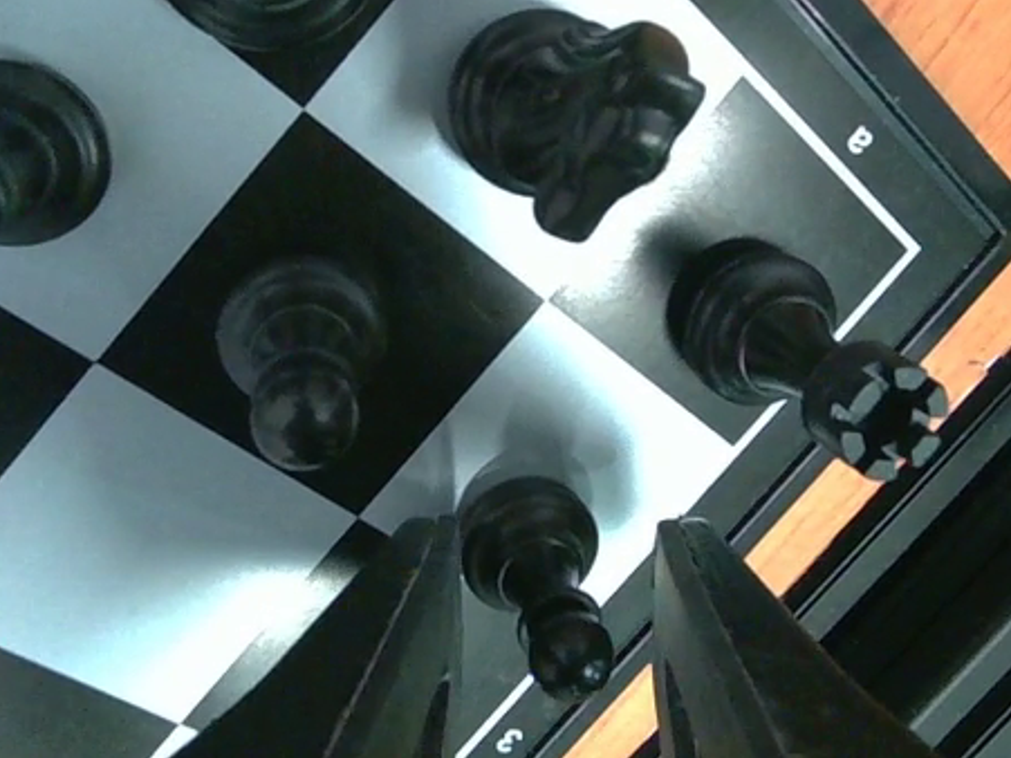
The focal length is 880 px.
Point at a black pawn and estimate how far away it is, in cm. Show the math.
Pixel: (530, 532)
Edges: (520, 477), (549, 693)
Apparent span = √((549 - 520)² + (693 - 477)²) = 218 px
Actual span ≈ 2.3 cm
Distance from the camera = focal length × actual span / apparent span = 880 × 2.3 / 218 = 9.3 cm
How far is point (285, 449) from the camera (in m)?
0.067
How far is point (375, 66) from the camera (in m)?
0.082
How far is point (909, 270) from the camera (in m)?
0.106
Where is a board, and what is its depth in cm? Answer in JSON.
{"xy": [81, 564], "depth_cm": 8.9}
